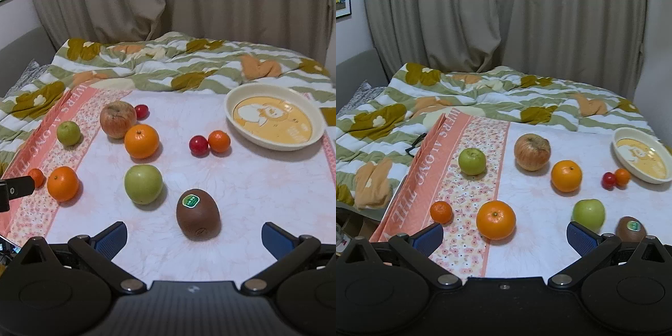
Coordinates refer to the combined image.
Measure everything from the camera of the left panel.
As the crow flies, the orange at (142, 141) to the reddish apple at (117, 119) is 0.071 m.
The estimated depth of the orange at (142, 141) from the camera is 0.322 m.
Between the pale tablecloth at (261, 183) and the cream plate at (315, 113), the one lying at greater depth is the cream plate.
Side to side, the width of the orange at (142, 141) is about 0.058 m.
